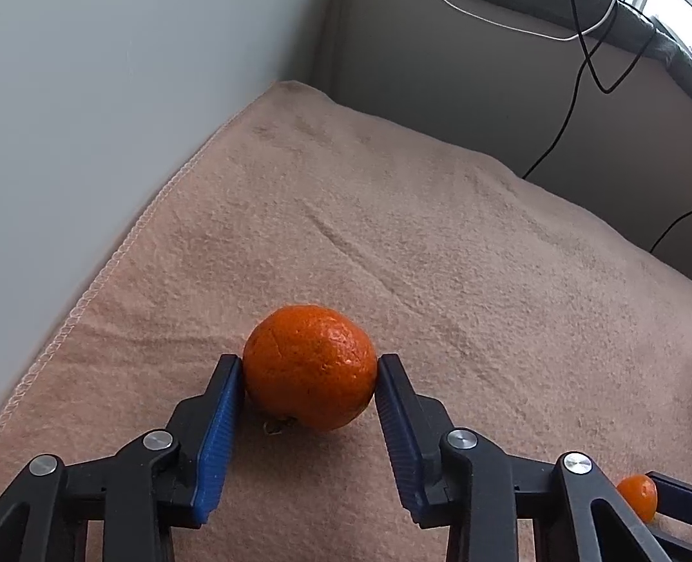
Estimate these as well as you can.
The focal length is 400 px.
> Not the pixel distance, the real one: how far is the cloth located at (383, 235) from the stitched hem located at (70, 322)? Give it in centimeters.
Roughly 14.1 centimeters
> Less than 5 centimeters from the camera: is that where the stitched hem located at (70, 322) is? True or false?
False
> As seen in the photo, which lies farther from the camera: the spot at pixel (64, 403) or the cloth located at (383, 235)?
The cloth located at (383, 235)
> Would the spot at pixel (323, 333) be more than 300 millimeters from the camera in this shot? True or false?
False
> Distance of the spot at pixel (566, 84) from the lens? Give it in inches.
Roughly 13.0 inches
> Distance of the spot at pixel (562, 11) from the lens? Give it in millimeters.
Roughly 281 millimeters
